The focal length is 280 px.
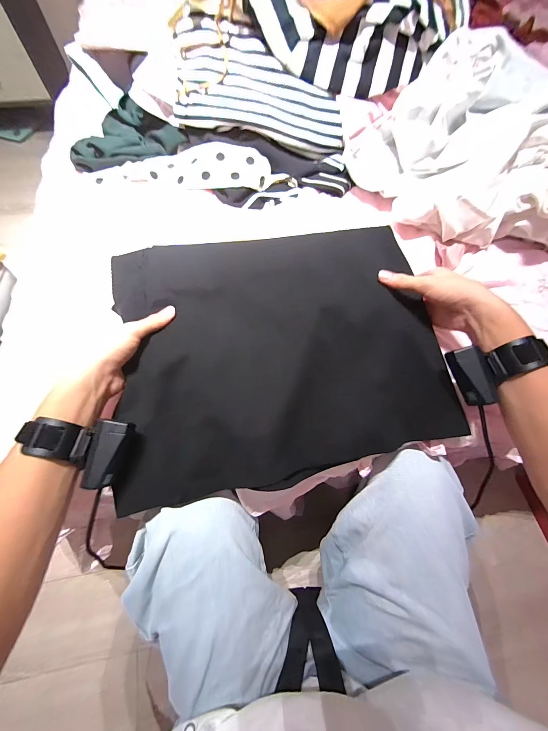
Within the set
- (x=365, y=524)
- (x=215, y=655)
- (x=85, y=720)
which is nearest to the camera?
(x=215, y=655)

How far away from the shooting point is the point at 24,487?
0.839 feet

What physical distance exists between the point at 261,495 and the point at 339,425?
15.0cm

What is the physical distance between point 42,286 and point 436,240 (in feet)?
2.277

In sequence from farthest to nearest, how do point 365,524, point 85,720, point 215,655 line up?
1. point 85,720
2. point 365,524
3. point 215,655

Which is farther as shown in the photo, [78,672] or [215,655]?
[78,672]

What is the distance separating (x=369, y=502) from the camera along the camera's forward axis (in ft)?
1.284

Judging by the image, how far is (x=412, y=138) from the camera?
50.5cm

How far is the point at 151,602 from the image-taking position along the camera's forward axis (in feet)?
1.124

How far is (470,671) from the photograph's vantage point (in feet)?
1.055

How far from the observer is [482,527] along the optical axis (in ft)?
2.582

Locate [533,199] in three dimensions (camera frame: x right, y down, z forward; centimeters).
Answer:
(41.3, -26.4, 45.0)

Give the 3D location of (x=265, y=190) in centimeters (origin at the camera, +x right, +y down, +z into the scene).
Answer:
(-1.6, -34.9, 56.3)

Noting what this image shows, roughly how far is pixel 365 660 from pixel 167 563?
0.302m

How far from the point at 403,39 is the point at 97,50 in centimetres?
59.4

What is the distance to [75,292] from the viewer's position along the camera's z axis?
0.524 m

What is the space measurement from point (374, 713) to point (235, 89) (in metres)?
0.862

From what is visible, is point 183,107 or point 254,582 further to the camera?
point 183,107

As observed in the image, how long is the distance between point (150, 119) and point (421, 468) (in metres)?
0.829

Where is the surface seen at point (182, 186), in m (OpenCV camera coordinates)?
(-0.183, -0.357, 0.564)

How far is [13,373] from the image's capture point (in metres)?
0.427

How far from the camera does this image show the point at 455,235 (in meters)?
0.493

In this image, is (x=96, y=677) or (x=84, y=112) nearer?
(x=96, y=677)
